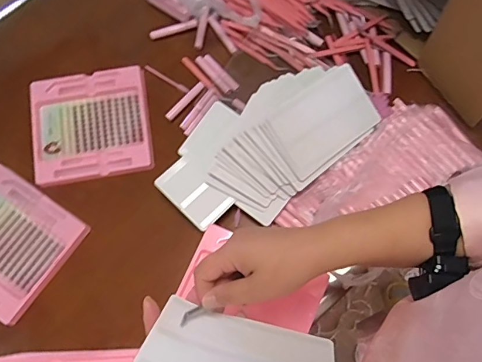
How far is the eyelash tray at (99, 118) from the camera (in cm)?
74.0
